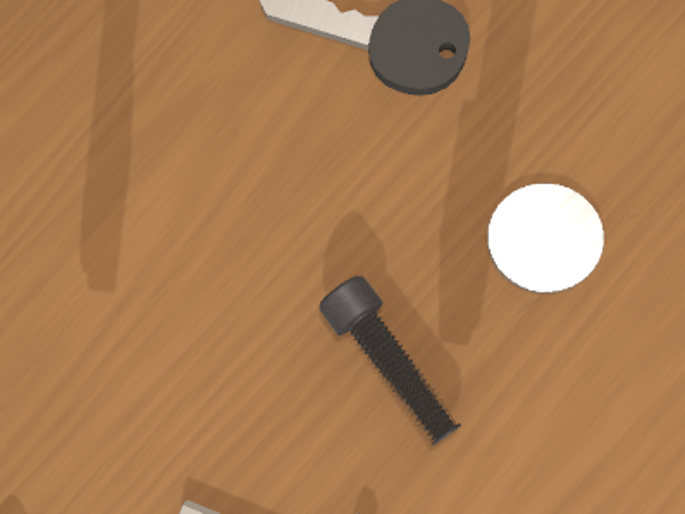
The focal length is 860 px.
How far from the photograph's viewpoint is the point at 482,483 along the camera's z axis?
0.617 feet

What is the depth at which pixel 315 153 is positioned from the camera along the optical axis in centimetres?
20.8

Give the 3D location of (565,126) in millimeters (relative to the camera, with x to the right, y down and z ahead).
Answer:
(51, -30, 206)

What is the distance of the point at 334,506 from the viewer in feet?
0.617

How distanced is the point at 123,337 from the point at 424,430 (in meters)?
0.073

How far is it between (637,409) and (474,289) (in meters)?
0.043

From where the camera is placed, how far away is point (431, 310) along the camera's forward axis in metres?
0.197

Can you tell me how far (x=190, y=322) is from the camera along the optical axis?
0.199 metres

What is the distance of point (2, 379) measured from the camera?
0.198 meters

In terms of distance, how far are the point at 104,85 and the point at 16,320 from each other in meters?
0.063

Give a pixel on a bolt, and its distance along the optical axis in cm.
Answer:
(384, 351), 18.7 cm

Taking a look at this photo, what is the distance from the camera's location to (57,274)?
0.669 feet

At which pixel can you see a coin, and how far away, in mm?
(544,238), 198 mm

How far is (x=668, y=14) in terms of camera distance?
0.693 ft

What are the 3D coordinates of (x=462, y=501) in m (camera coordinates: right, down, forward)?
(0.026, 0.053, 0.187)
